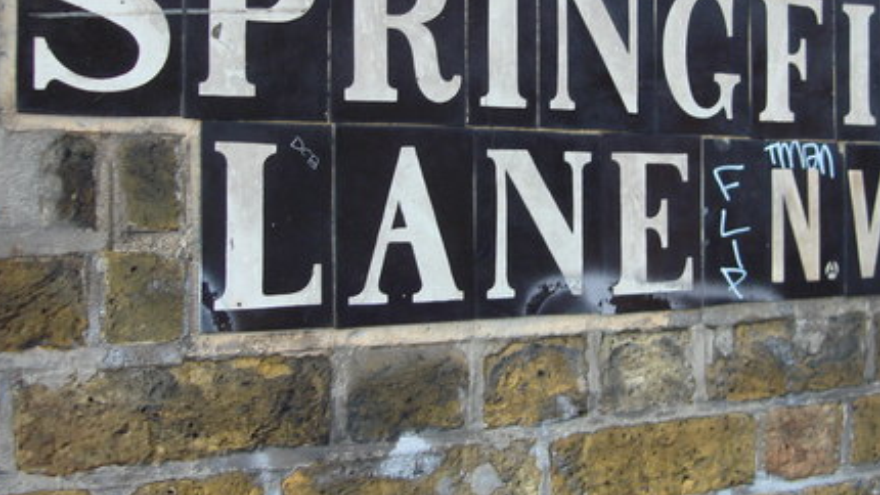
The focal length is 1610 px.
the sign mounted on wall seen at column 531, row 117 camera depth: 114.6 cm
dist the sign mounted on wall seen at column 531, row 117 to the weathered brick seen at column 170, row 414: 32.2 cm
